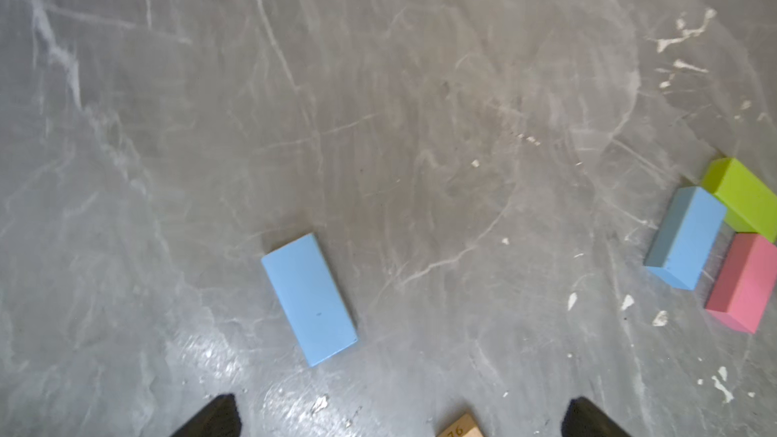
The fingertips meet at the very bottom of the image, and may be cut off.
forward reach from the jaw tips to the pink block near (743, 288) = 0.126 metres.
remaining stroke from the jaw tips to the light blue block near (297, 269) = 0.085 metres.
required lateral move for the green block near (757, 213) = Right.
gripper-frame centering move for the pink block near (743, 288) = Right: 0.242 metres, down: 0.053 metres.
